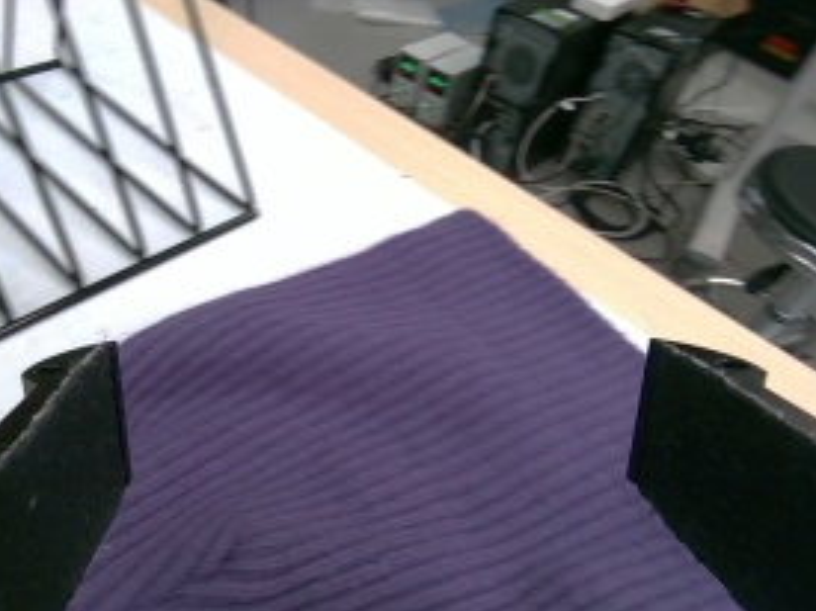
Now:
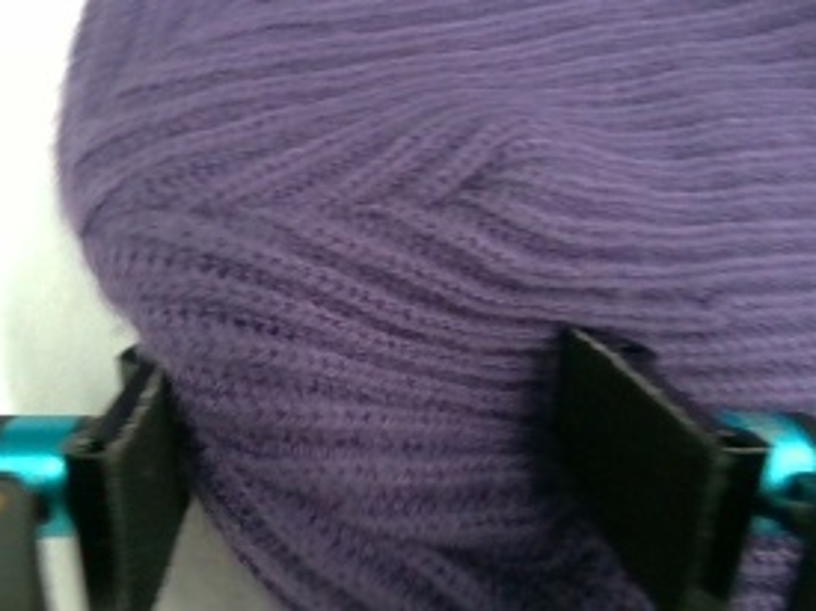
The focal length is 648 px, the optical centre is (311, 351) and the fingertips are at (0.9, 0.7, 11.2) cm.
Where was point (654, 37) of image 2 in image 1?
[316, 437]
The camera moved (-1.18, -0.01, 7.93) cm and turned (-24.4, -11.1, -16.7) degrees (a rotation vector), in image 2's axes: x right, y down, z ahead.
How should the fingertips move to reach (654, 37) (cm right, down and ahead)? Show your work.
In image 1: (316, 437)
Lens distortion: small
With the camera's turn undone = (316, 437) rotated by (24.4, 11.1, 16.7) degrees = (461, 174)
Shift in x = 461 - 654 = -193 px
Pixels from centre = 461 - 311 = 150 px
Depth = (focal length · move right - pixels from centre · move ahead) / shift = (648 · (-1.18) - 150 · 7.93) / (-193) = (-764.64 - 1189.5) / (-193) = -1954.14 / (-193) = 10.1 cm
Right of the camera = (x - centre x) · depth / focal length = (654 - 311) · 10.1 / 648 = 5.3 cm
Down from the camera = (y - centre y) · depth / focal length = (37 - 351) · 10.1 / 648 = -4.9 cm
From the fingertips = (right, down, depth) - fingertips = (5.3, -4.9, 10.1) - (0.9, 0.7, 11.2) = (4.4, -5.6, -1.1) cm
Between the fingers? no
